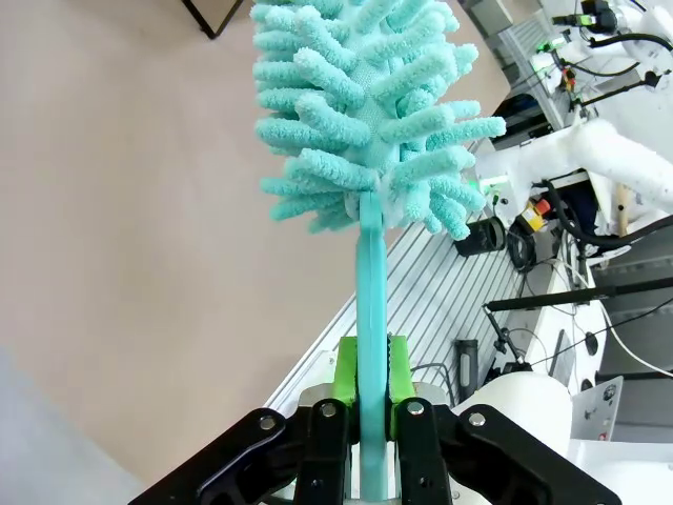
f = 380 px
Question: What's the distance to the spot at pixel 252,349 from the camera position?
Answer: 403 mm.

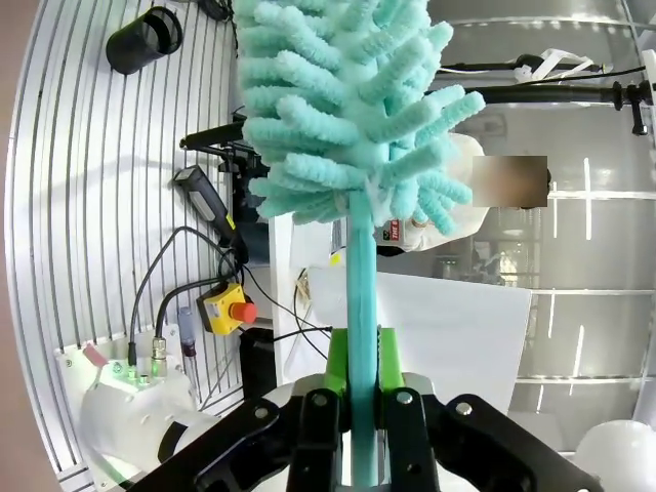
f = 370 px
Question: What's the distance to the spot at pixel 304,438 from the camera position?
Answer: 86 mm.

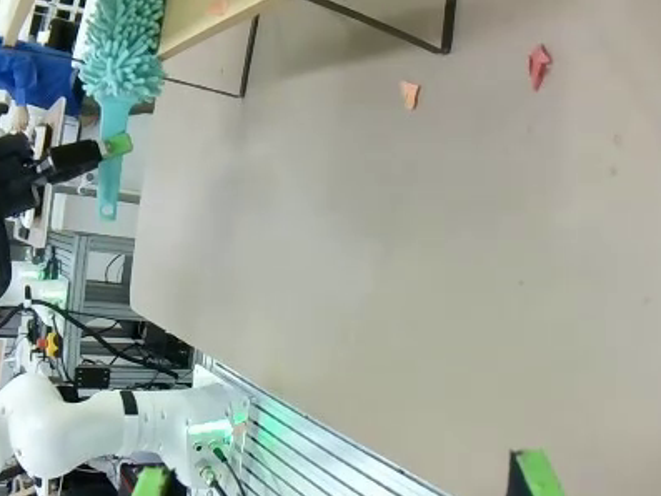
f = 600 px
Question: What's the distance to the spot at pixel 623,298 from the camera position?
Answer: 356 mm.

